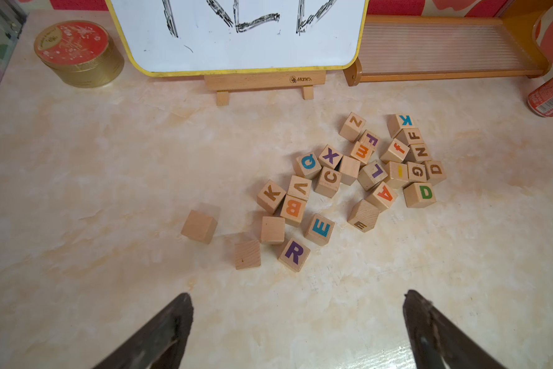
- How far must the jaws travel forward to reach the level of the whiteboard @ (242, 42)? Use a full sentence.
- The whiteboard @ (242, 42) lies ahead of the gripper tips, along the gripper axis, by 298 millimetres.
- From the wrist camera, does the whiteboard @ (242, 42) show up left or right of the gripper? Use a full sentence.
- In this image, the whiteboard @ (242, 42) sits on the gripper's left.
